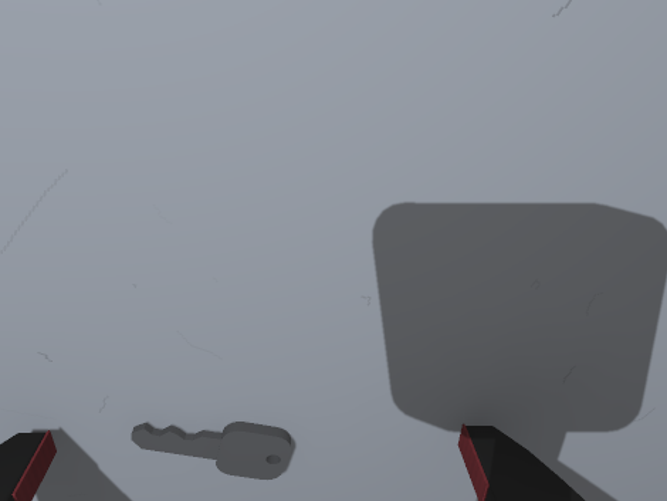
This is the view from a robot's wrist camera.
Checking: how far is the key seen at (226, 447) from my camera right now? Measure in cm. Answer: Roughly 13 centimetres from the viewpoint.
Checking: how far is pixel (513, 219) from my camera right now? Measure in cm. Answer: Roughly 10 centimetres from the viewpoint.
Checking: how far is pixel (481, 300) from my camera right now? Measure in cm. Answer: Roughly 11 centimetres from the viewpoint.
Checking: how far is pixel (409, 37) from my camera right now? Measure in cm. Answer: Roughly 8 centimetres from the viewpoint.
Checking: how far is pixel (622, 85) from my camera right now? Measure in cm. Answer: Roughly 9 centimetres from the viewpoint.
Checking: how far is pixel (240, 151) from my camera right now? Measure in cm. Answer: Roughly 9 centimetres from the viewpoint.
